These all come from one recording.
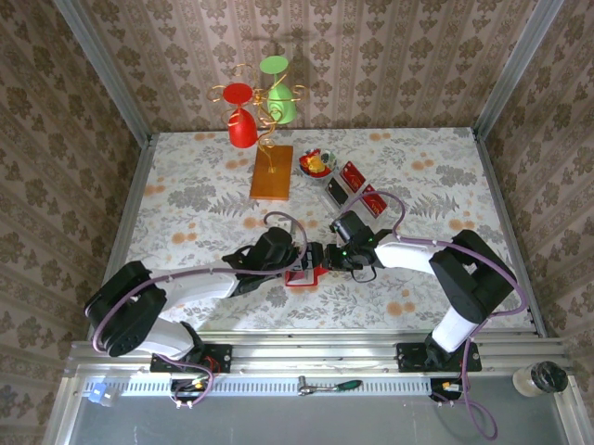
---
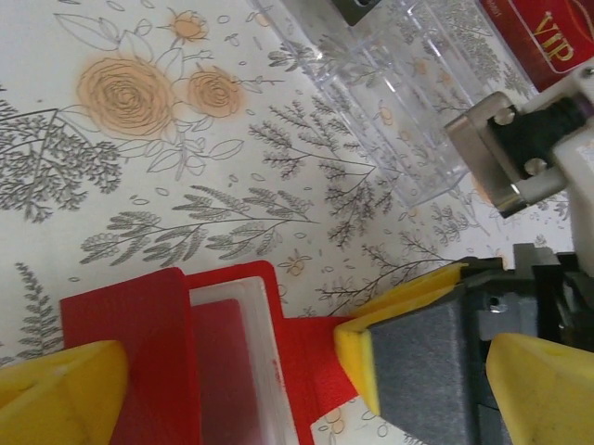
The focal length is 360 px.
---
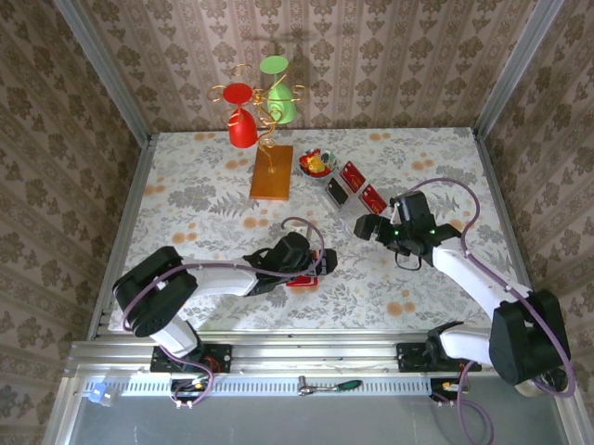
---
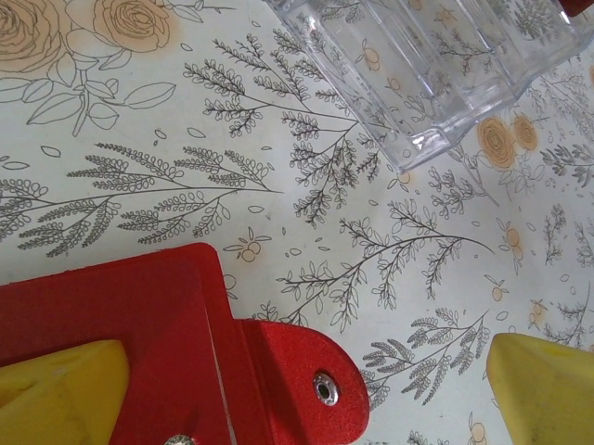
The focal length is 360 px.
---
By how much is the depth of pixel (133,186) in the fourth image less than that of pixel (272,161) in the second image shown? 68 mm.
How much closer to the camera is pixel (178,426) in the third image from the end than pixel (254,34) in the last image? 64 mm.
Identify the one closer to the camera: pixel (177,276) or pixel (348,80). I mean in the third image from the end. Pixel (177,276).
